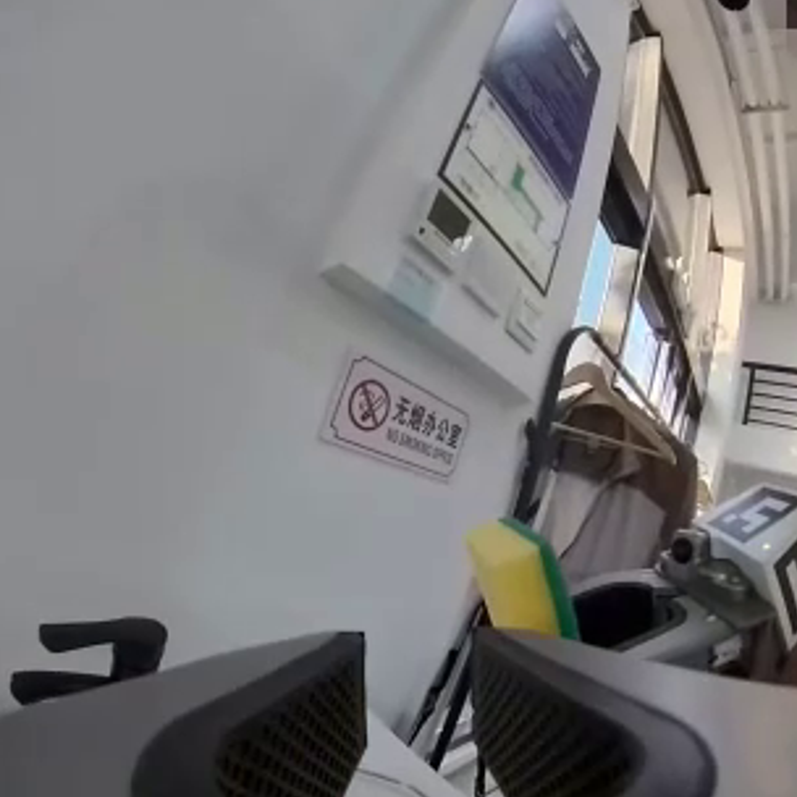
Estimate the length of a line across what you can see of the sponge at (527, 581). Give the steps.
Real size: about 4.0 cm
Endpoints: (483, 597), (560, 570)
Apparent size = sqrt((560 - 483)^2 + (597 - 570)^2) = 82 px
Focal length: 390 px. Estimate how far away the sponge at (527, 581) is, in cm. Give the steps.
Distance from the camera = focal length * real size / apparent size = 390 * 4.0 / 82 = 19.0 cm
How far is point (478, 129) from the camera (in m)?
0.50
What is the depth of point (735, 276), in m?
3.62
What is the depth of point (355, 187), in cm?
43.6
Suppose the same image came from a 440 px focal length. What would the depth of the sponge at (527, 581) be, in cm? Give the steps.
Distance from the camera = focal length * real size / apparent size = 440 * 4.0 / 82 = 21.5 cm
